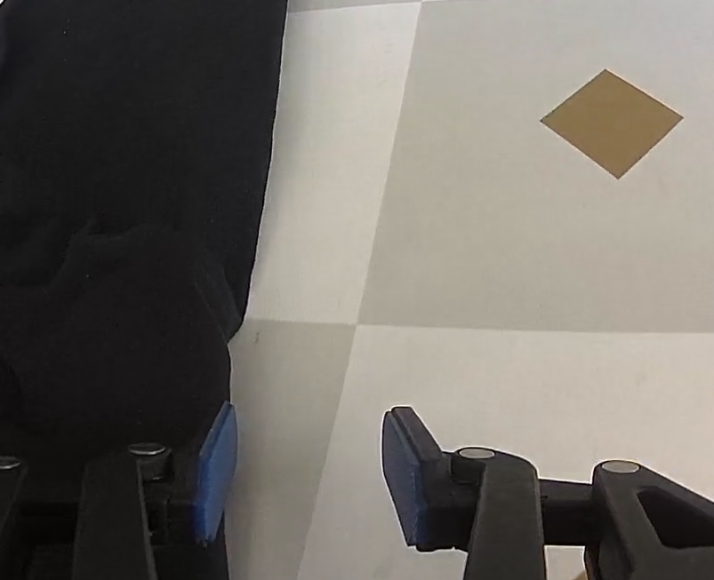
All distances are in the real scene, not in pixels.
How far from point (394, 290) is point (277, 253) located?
0.161 feet

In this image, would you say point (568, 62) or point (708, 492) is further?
point (568, 62)

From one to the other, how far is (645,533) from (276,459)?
14.3 cm

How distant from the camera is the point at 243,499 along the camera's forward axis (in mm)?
194

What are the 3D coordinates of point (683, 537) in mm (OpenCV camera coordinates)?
(44, 33, 77)

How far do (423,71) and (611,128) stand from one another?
9.1 centimetres

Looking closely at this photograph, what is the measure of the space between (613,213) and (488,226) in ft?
0.150

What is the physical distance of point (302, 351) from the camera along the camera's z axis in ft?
0.724

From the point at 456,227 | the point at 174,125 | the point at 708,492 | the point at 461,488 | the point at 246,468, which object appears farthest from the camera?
the point at 174,125

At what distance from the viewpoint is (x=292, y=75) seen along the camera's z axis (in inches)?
12.06

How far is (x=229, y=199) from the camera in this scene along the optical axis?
247 millimetres

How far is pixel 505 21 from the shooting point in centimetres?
29.5

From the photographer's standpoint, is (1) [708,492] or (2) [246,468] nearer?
(1) [708,492]

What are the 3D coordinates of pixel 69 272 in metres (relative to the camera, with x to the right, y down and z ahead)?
(-0.102, -0.006, 0.222)

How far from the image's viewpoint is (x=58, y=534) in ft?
0.264

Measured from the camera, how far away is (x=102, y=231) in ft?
0.783

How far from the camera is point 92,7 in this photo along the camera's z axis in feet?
1.042

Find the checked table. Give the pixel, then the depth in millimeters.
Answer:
(568, 271), 213 millimeters
